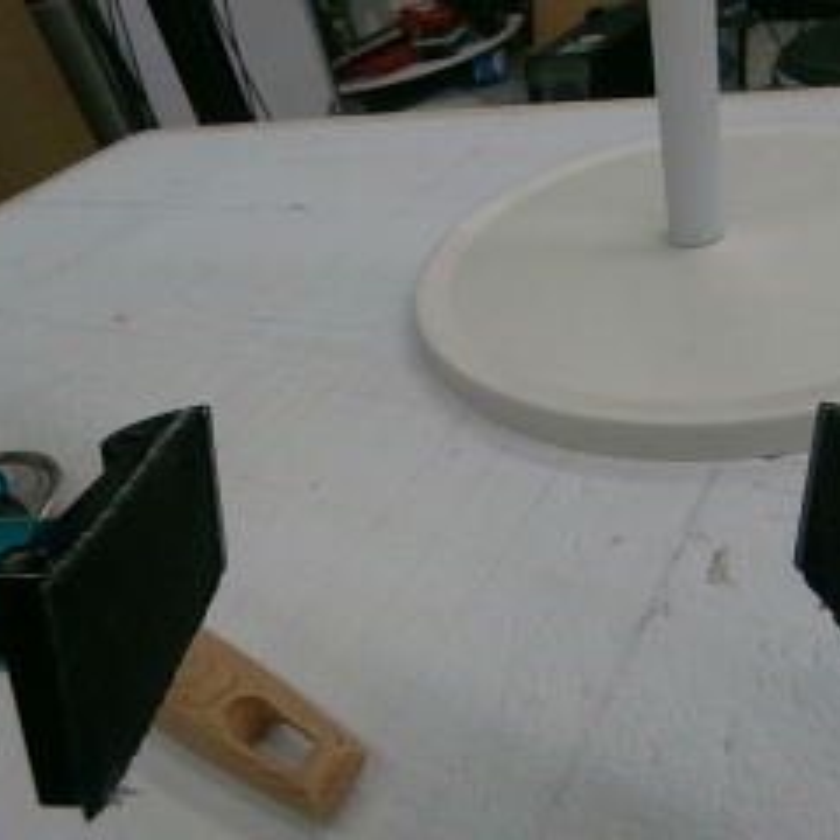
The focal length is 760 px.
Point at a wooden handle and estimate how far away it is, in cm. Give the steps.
Location: (232, 708)
Opposite edges: (231, 776), (289, 689)
Size in pixels = √((289 - 231)² + (776 - 689)²) = 105 px
Real size ≈ 2.1 cm
Distance from the camera = focal length · real size / size in pixels = 760 · 2.1 / 105 = 15.2 cm
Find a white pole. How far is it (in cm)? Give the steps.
Location: (694, 166)
Opposite edges: (663, 124), (719, 122)
Size in pixels = √((719 - 663)² + (124 - 122)²) = 56 px
Real size ≈ 1.7 cm
Distance from the camera = focal length · real size / size in pixels = 760 · 1.7 / 56 = 23.1 cm
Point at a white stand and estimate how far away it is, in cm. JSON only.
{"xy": [645, 344], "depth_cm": 22.8}
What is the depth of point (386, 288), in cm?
32.5
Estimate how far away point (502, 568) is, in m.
0.19
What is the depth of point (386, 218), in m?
0.39
